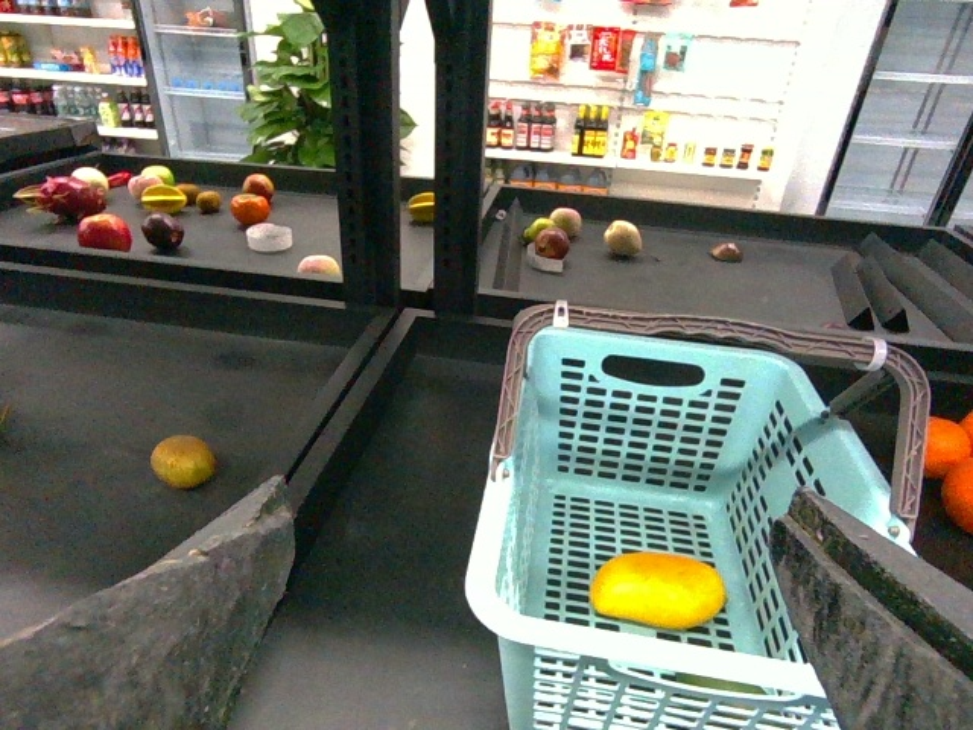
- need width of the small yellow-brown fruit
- 0.072 metres
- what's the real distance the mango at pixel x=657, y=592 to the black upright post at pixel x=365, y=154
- 0.689 metres
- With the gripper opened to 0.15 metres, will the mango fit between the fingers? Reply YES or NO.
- YES
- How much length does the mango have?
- 0.119 metres
